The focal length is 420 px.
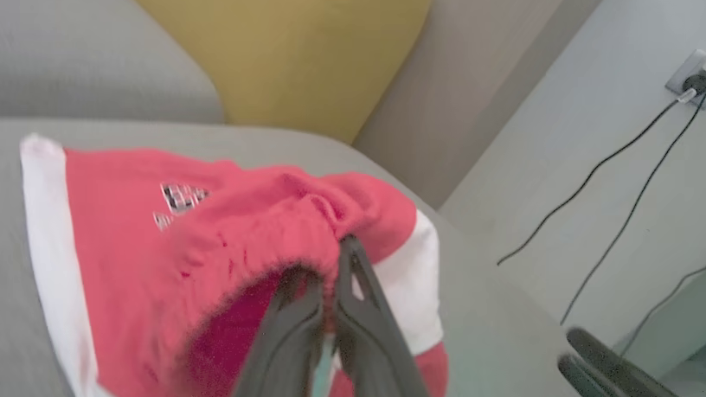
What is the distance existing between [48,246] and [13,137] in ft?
0.420

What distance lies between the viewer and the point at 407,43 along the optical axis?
829mm

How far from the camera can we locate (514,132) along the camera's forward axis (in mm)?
1006

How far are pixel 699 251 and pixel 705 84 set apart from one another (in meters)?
0.323

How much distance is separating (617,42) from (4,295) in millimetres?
1057

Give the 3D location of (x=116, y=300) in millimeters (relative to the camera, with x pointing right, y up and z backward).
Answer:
(-118, -51, -200)

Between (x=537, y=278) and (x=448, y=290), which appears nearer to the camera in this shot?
(x=448, y=290)

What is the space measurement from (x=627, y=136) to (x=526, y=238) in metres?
0.300

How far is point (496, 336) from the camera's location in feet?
1.408

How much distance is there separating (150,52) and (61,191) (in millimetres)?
450

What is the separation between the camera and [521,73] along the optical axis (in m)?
0.842

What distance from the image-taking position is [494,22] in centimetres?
79.5

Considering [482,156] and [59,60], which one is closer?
[59,60]

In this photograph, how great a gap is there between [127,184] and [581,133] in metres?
0.941

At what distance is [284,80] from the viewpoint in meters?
0.678

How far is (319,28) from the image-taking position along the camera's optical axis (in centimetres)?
65.2

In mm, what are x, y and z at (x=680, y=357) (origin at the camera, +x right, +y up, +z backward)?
(531, -259, -692)

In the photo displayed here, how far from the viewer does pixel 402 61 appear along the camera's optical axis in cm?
86.4

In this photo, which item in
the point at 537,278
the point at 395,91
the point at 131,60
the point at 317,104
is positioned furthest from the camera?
the point at 537,278

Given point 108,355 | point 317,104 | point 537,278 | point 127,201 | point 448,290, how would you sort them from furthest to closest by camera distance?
1. point 537,278
2. point 317,104
3. point 448,290
4. point 127,201
5. point 108,355

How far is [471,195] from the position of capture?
1.070 metres

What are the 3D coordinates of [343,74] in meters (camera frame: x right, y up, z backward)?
(-0.018, 0.218, -0.753)

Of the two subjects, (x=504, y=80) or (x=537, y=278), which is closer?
(x=504, y=80)
